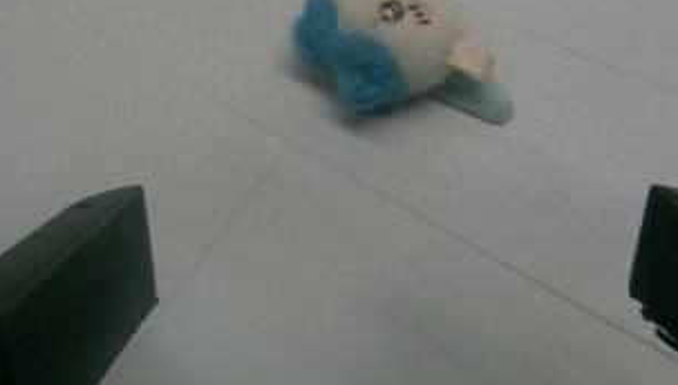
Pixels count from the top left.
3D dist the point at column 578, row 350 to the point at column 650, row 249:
3.0 in
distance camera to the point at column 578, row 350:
5.8 in
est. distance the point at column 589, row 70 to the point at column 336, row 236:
4.6 in
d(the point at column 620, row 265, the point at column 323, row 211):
3.9 in
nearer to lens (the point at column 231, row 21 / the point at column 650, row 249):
the point at column 650, row 249
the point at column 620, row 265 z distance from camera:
6.2 in
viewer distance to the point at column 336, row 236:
6.6 in
